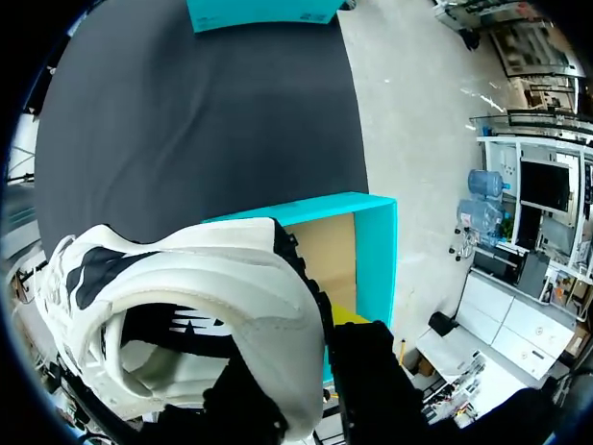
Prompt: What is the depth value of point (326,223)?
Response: 0.394 m

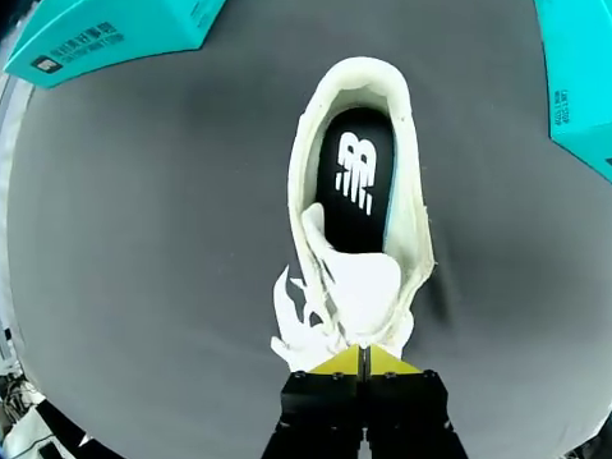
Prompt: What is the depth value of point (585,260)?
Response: 0.219 m

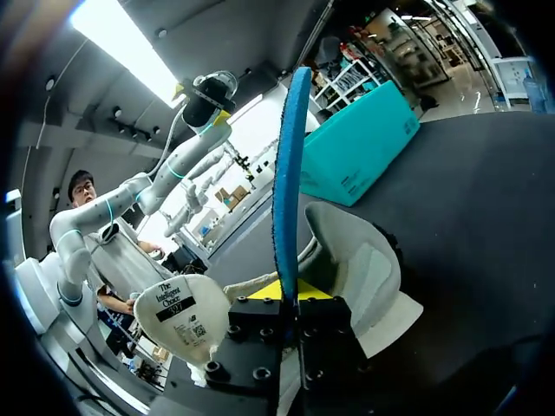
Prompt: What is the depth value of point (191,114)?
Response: 0.320 m

